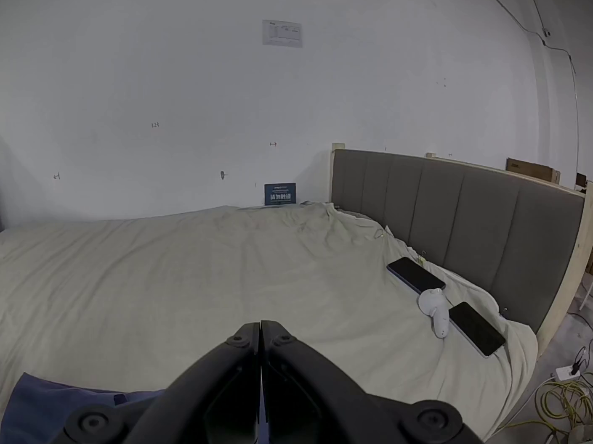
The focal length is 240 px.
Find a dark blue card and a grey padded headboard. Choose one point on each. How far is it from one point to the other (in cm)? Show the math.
Dark blue card: at (278, 194), depth ≈ 130.1 cm
Grey padded headboard: at (460, 200), depth ≈ 46.5 cm
Gap across the image ≈ 42.6 cm
Depth gap = 130.1 − 46.5 = 83.6 cm
Distance = √(gap across the image² + depth gap²) = √(42.6² + 83.6²) = 93.8 cm
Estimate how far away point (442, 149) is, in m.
1.454
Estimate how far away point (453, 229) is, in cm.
49.2
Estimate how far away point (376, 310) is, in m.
0.448
